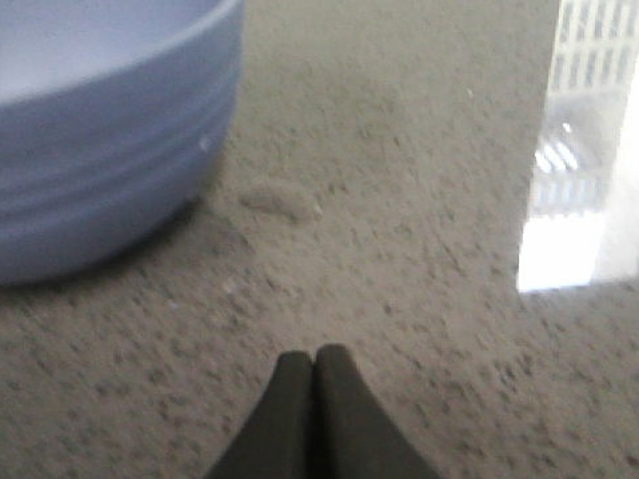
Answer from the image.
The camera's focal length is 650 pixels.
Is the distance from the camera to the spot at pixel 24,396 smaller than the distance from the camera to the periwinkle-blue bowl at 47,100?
no
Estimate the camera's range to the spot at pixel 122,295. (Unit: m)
~0.195 m
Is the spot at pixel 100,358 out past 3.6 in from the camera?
yes
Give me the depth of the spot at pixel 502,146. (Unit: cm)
~25.2 cm
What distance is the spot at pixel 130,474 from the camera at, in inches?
~5.8 in
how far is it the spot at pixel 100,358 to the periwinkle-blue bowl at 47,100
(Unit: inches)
~2.9 in
